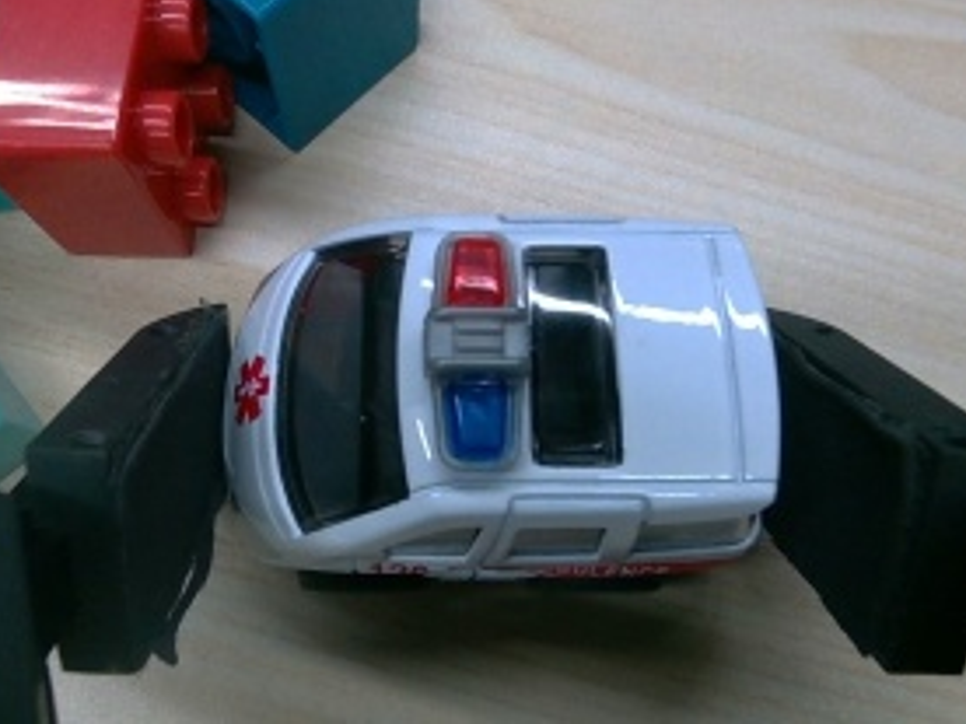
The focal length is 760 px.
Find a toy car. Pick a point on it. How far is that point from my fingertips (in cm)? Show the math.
Where the fingertips would meet: at (475, 348), depth ~ 11.2 cm
Toy car: at (502, 386), depth ~ 5.9 cm
Ahead = object depth - fingertip depth = 5.9 - 11.2 = -5.3 cm
Right of the fingertips ~ -0.2 cm
Down from the fingertips ~ 0.0 cm
Straight-line distance = sqrt(ahead**2 + right**2 + down**2) = sqrt((-5.3)**2 + (-0.2)**2 + 0.0**2) = 5.3 cm
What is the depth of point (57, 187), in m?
0.094
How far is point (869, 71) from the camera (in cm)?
12.8
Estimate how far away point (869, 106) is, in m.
0.126
